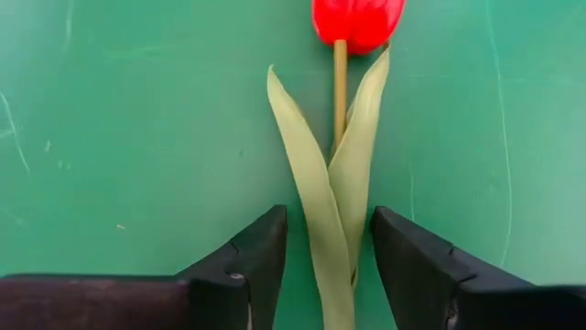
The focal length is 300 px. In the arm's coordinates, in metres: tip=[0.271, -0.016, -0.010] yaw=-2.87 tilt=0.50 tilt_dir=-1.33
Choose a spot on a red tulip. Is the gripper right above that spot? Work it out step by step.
Red tulip: pixel (357, 20)
Spot straight below the gripper: (323, 220)
Gap right in the image ≈ 0.010 m
Gap up in the image ≈ 0.066 m
Image right, in the arm's axes = (cos(yaw), sin(yaw)) = (cos(-2.87), sin(-2.87)) = (-0.963, -0.268)
Image up, in the arm's axes = (-sin(yaw), cos(yaw)) = (0.268, -0.963)
Move = gap right × image right + gap up × image up = 0.010 × (-0.963, -0.268) + 0.066 × (0.268, -0.963) = (0.008, -0.066) m
New position = tip + move = (0.271, -0.016) + (0.008, -0.066) = (0.279, -0.082) m
Distance to move = √(0.008² + (-0.066)²) = 0.066 m
Lined up (within 0.02 m)? 0.066 ≥ 0.02, so no
